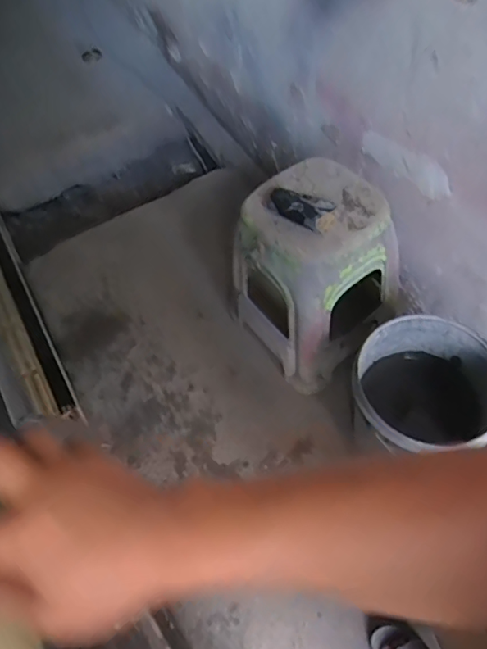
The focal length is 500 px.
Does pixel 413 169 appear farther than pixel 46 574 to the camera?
Yes

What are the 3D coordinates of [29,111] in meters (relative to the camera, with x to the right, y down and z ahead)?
(-0.990, -0.990, 2.322)

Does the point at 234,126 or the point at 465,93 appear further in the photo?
the point at 234,126

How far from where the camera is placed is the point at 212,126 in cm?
229.4

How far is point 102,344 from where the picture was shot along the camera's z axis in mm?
1640

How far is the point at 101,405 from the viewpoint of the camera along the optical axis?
4.984ft

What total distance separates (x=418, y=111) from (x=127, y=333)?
3.508 feet

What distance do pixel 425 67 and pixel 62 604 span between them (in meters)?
1.134

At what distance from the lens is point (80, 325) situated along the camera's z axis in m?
1.669

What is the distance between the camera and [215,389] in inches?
60.69

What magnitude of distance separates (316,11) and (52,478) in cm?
133.3

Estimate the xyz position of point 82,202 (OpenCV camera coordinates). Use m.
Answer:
(-0.763, -0.577, 2.374)

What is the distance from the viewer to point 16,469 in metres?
0.279

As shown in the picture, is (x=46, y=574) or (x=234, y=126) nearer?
(x=46, y=574)

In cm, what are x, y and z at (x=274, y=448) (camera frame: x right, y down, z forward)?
(9.0, 36.5, 147.4)

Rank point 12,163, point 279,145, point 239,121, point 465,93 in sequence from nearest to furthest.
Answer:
point 465,93 < point 279,145 < point 239,121 < point 12,163

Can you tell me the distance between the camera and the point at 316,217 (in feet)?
3.567

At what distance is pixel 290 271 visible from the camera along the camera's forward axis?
1140 mm

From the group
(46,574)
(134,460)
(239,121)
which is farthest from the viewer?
(239,121)

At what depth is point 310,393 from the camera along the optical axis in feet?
4.961

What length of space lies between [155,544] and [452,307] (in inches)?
48.37

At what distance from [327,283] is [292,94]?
73.4cm

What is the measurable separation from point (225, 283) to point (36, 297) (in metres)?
0.675
